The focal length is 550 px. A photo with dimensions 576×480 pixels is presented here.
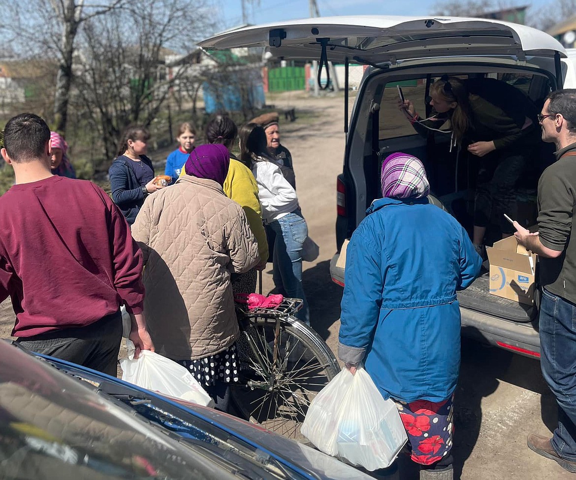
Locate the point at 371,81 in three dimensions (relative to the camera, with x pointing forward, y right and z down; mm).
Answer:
(4363, 666, -1261)

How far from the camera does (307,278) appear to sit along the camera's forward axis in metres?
5.81

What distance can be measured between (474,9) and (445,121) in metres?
50.6

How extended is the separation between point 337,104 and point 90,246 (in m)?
23.7

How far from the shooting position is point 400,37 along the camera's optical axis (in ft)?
11.1

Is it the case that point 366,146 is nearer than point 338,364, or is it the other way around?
point 338,364

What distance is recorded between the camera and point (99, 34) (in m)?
12.9

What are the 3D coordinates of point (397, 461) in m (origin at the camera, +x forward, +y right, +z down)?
(2.70, 0.54, 1.09)

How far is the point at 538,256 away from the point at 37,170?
8.32 feet

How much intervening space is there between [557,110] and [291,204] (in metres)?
2.03

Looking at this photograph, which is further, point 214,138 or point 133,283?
point 214,138

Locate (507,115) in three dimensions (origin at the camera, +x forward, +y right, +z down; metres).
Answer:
(4.27, 1.71, -0.96)

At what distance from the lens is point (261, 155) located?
13.6 feet

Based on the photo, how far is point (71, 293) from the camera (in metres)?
2.44

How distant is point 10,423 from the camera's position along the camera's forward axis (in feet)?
5.41

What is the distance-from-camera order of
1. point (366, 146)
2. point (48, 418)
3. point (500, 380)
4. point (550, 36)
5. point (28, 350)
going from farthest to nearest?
point (366, 146), point (500, 380), point (550, 36), point (28, 350), point (48, 418)

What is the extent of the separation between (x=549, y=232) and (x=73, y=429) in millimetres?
2217

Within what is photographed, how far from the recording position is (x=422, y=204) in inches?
97.9

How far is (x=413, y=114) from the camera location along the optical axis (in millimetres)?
4902

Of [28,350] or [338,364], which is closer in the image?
[28,350]

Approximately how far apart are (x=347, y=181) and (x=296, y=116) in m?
17.6

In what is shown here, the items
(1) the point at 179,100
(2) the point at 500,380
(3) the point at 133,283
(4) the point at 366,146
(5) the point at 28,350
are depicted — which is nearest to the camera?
(5) the point at 28,350

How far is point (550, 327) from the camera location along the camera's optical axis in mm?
2824
